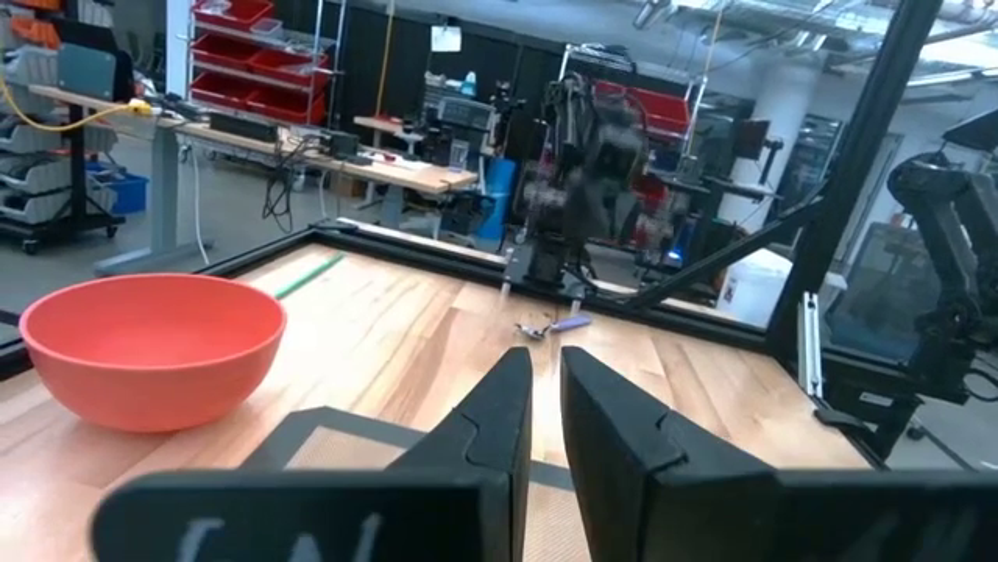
how far is the red bowl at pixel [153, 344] away from the gripper tips
[millimetres]

403

